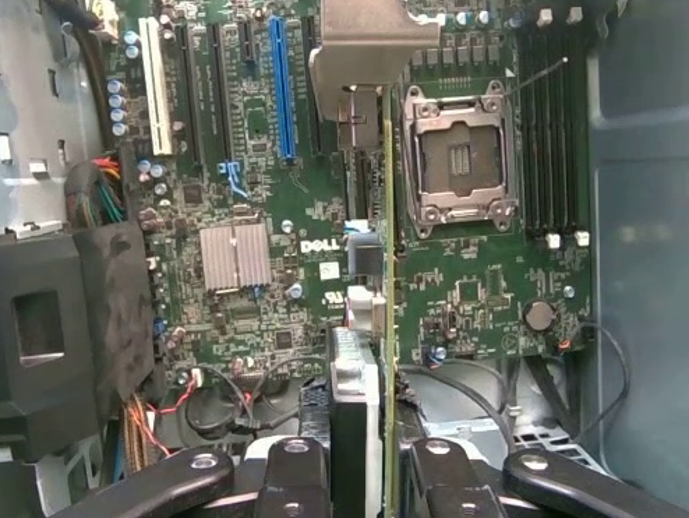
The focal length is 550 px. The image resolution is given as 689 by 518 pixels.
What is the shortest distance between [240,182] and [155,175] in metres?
0.056

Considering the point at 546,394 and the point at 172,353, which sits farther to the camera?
the point at 546,394

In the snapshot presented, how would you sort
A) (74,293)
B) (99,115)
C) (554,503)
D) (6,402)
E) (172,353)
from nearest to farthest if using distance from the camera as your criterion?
(554,503) → (6,402) → (74,293) → (99,115) → (172,353)

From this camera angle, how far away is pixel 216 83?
0.356 m

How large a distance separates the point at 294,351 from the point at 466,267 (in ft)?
0.439

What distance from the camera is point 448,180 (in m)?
0.375

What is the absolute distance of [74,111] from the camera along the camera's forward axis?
320 mm

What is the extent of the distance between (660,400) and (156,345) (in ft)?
1.051

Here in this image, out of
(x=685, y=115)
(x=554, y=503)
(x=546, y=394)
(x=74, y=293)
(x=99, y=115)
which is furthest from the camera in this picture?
(x=546, y=394)

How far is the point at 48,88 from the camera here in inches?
11.32

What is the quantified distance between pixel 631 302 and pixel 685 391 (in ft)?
0.215

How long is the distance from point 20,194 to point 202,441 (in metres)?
0.206

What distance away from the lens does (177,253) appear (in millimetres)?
371

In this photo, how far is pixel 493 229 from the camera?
385mm

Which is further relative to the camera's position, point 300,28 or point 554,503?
point 300,28

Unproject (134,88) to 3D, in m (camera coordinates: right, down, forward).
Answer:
(-0.138, -0.112, 0.353)

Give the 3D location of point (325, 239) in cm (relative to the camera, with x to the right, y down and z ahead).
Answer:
(-1.3, -1.4, 37.8)

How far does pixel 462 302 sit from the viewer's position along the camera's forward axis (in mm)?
392

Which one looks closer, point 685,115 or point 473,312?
point 685,115

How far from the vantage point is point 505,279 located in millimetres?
391

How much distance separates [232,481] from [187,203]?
291 mm

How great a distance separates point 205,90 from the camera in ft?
1.169

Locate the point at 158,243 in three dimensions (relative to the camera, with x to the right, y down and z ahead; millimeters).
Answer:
(-126, -10, 369)
